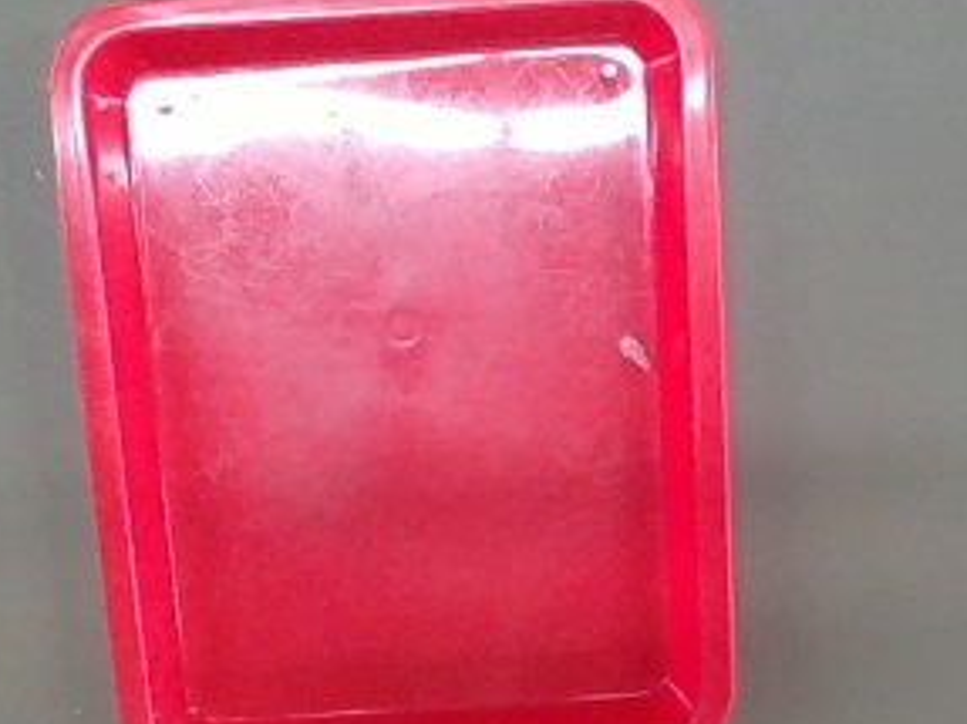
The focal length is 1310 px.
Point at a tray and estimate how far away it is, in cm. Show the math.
Position in the image: (399, 287)
Edge pixels: (87, 402), (722, 362)
Span in the image = √((722 − 87)² + (402 − 362)²) = 636 px
Real span ≈ 26.1 cm
Depth = focal length × real span / span in the image = 1310 × 26.1 / 636 = 53.8 cm
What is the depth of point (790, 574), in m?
0.580
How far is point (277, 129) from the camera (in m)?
0.544
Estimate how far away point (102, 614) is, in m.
0.581
